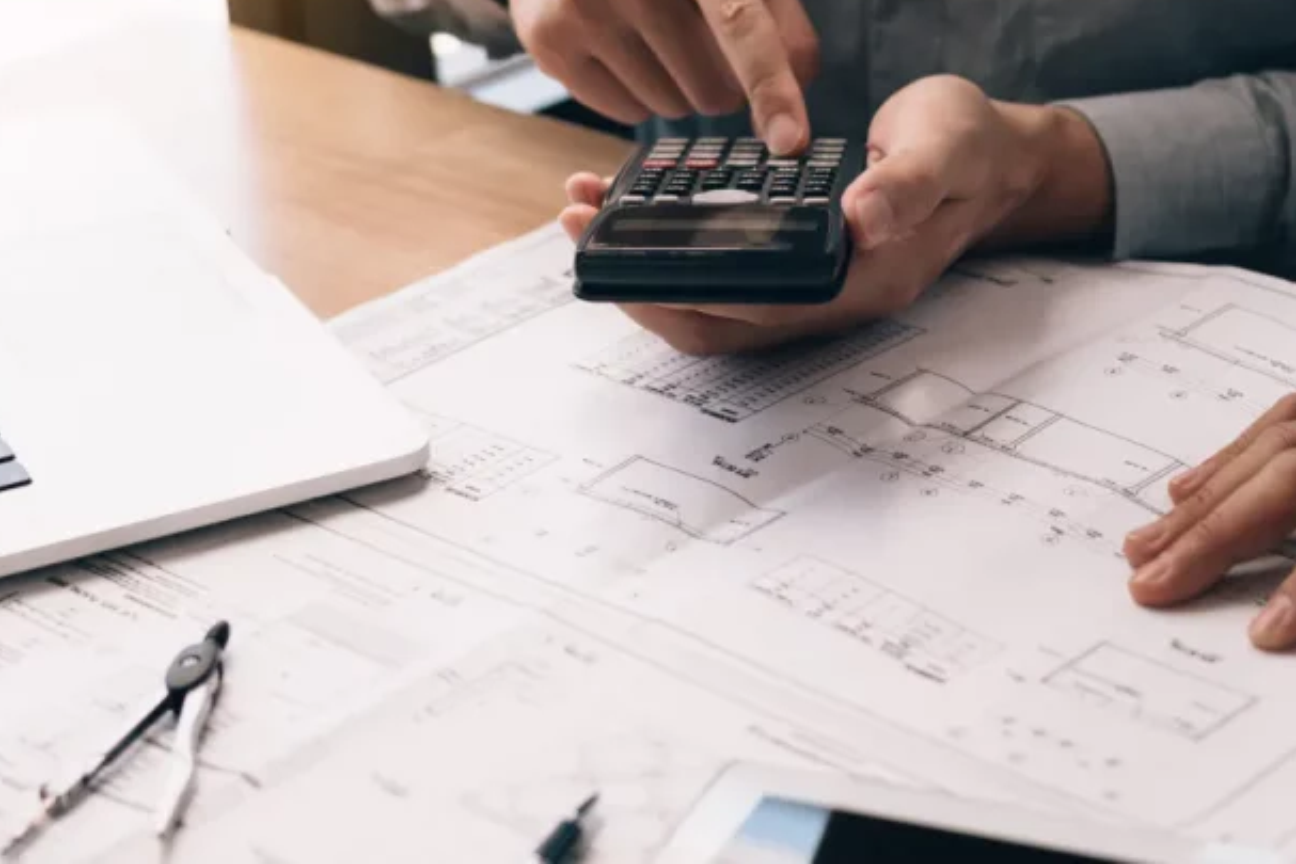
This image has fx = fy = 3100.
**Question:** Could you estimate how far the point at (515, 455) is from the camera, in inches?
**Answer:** 37.9 inches.

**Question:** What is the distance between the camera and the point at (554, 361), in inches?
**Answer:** 40.4 inches.

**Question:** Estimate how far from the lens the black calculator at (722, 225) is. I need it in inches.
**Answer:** 38.9 inches.

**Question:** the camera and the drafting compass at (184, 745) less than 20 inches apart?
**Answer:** No.

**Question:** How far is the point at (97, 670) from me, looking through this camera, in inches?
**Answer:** 33.8 inches.

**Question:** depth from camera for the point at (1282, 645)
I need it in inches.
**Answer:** 33.6 inches.

